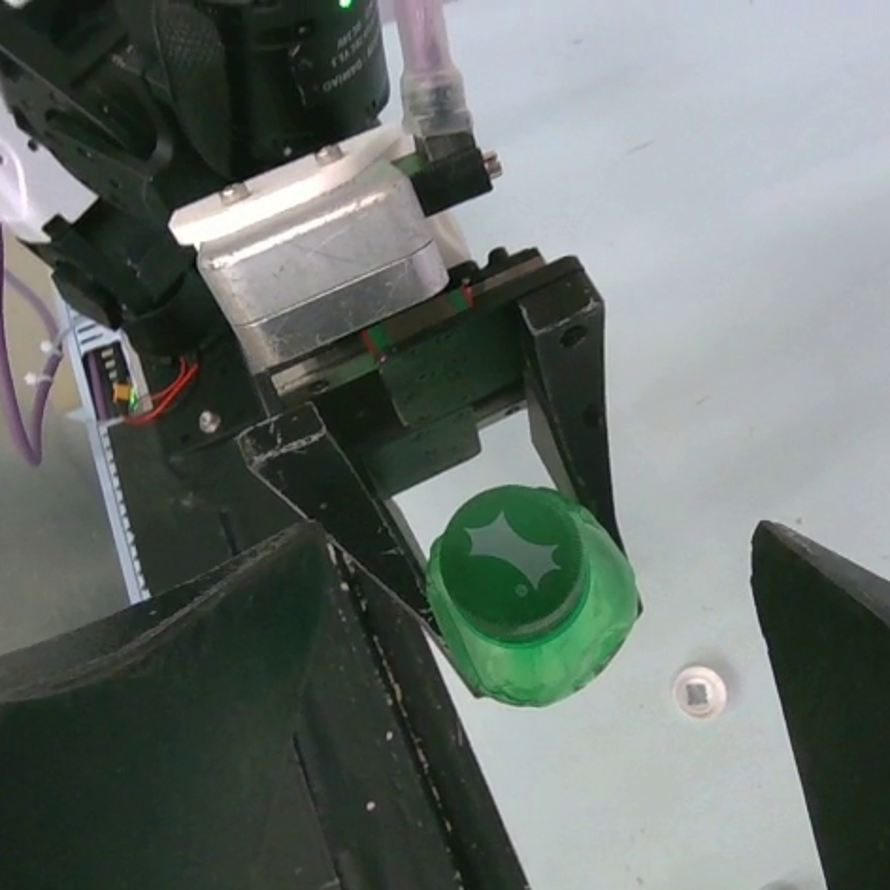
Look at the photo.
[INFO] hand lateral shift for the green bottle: left: 1 mm
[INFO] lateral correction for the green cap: left: 5 mm
